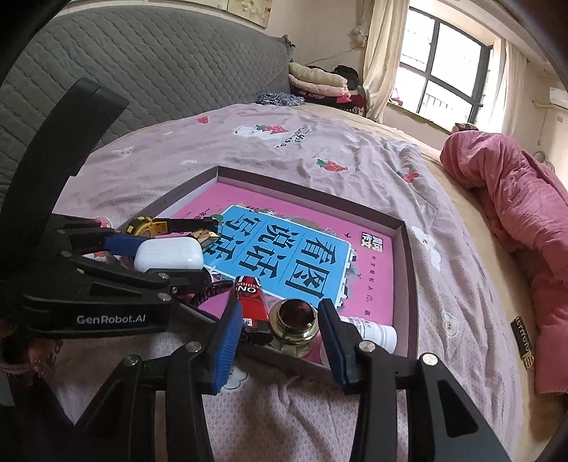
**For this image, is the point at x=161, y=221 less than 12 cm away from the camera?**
No

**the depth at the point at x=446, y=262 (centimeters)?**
Measured from the camera, the point at x=446, y=262 is 28.4 cm away.

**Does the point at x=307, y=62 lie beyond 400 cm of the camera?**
No

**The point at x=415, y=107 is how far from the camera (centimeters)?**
In this image, the depth of the point at x=415, y=107 is roughly 228.9 cm.

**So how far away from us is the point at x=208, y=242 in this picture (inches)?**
The point at x=208, y=242 appears at a camera distance of 8.7 in.

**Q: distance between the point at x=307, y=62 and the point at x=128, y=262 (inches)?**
The actual distance between the point at x=307, y=62 and the point at x=128, y=262 is close to 104.2 in.

